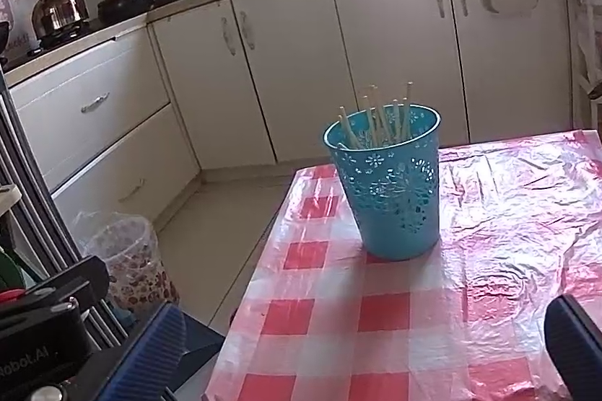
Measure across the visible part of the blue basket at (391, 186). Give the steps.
Physical size ≈ 10.8 cm
Edge pixels: (346, 196), (438, 175)
Apparent size = √((438 - 346)² + (196 - 175)²) = 94 px
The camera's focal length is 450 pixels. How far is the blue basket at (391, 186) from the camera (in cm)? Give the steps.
Distance from the camera = focal length × physical size / apparent size = 450 × 10.8 / 94 = 51.7 cm
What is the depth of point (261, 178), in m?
1.770
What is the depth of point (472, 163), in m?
0.699
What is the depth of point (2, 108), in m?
0.493
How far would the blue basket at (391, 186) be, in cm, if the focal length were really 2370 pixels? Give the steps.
Distance from the camera = focal length × physical size / apparent size = 2370 × 10.8 / 94 = 272.3 cm
